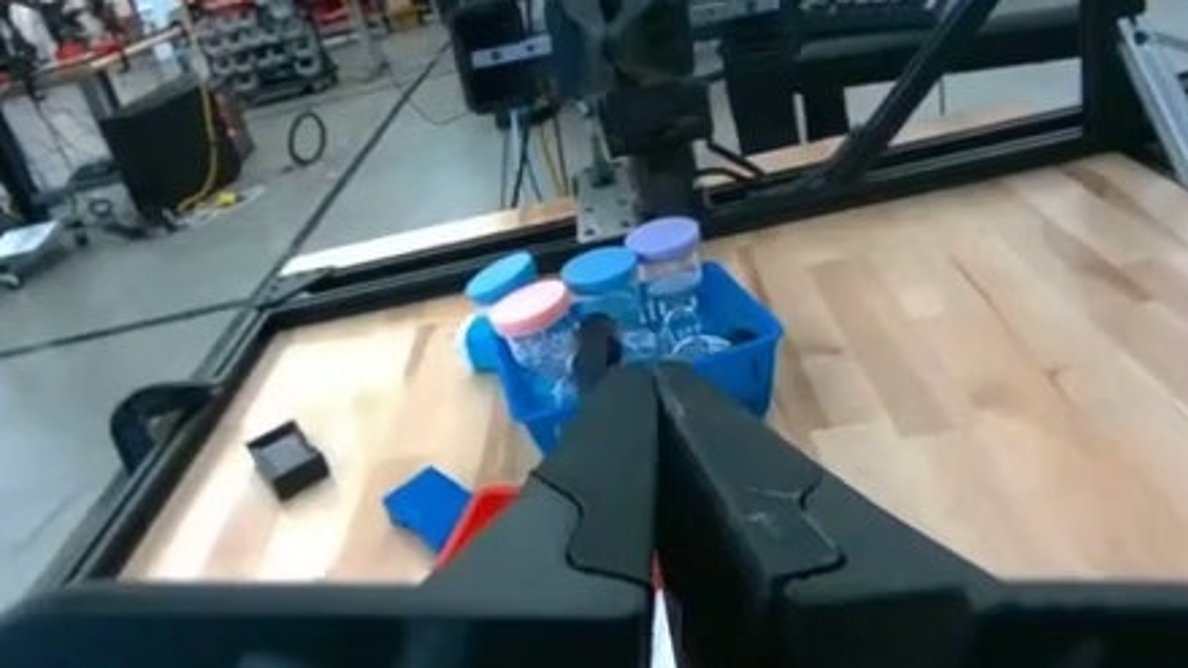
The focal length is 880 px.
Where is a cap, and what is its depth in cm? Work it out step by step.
Position in the image: (529, 312)
Edge pixels: (492, 325), (570, 294)
Apparent size = √((570 − 492)² + (325 − 294)²) = 84 px
True size ≈ 4.4 cm
Depth = focal length × true size ÷ apparent size = 880 × 4.4 ÷ 84 = 46.1 cm
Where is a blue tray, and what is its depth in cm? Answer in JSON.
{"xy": [729, 317], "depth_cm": 51.9}
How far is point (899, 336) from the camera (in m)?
0.541
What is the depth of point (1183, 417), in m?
0.419
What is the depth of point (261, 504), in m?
0.537
